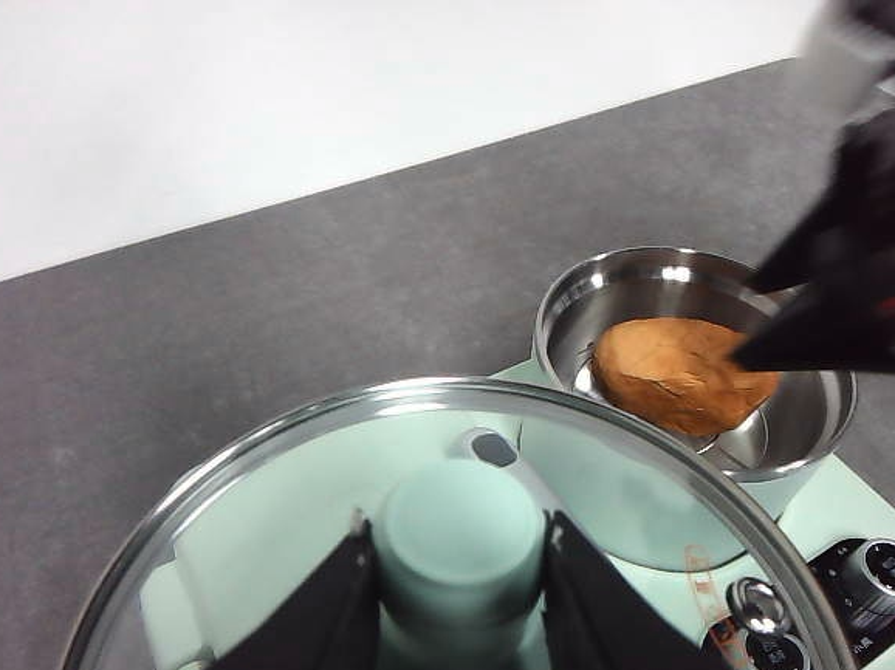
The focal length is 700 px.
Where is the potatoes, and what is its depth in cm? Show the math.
Pixel: (682, 376)
Endpoints: (594, 350), (767, 398)
Size in the image = sqrt((767 - 594)^2 + (398 - 350)^2) = 180 px
Physical size ≈ 9.1 cm
Depth = focal length * physical size / size in the image = 700 * 9.1 / 180 = 35.4 cm
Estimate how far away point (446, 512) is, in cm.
11.8
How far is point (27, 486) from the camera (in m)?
0.444
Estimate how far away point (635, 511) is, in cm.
33.4
